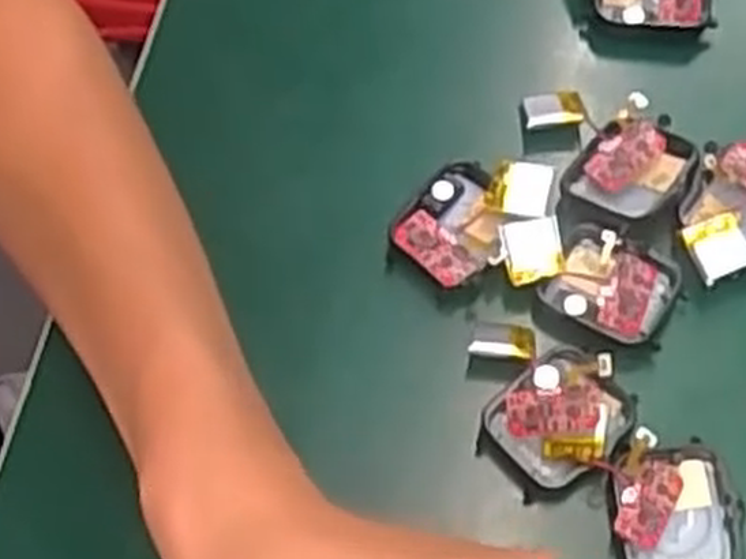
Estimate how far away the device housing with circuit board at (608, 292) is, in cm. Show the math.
Edge pixels: (567, 255), (672, 309)
True size ≈ 4.0 cm
Size in pixels = √((672 − 567)² + (309 − 255)²) = 118 px
Focal length ≈ 1080 px
Depth = focal length × true size / size in pixels = 1080 × 4.0 / 118 = 36.6 cm
